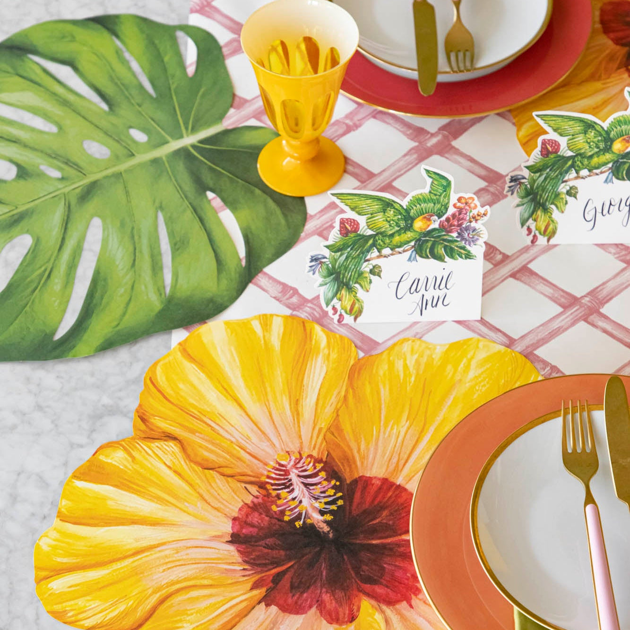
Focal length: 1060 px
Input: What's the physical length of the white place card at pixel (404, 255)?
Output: 12.9 centimeters
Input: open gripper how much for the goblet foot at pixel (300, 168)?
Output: 6.3 centimeters
